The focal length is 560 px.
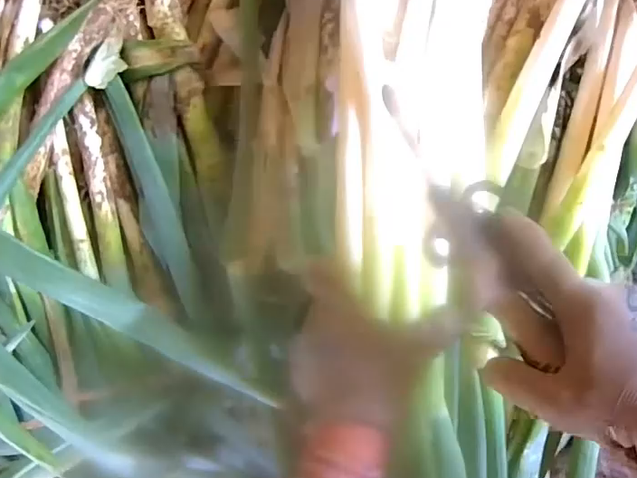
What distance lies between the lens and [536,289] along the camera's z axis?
288mm

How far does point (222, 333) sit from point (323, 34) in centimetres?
29.4

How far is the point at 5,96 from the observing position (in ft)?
1.385

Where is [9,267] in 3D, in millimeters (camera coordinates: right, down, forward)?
(-245, 15, 388)

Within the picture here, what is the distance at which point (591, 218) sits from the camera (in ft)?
1.426

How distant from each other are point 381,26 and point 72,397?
449 millimetres

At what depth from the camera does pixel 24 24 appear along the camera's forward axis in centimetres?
43.4

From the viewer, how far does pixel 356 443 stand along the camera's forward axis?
1.063ft

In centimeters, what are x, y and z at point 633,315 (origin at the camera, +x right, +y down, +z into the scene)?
(16.5, 3.9, 25.8)

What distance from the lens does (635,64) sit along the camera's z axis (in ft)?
1.454

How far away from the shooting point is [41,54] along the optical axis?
1.400 feet

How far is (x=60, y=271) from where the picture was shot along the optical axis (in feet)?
1.337

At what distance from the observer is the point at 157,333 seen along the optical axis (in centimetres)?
45.8

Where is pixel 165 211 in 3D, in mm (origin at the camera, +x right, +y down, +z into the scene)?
(-144, -28, 510)
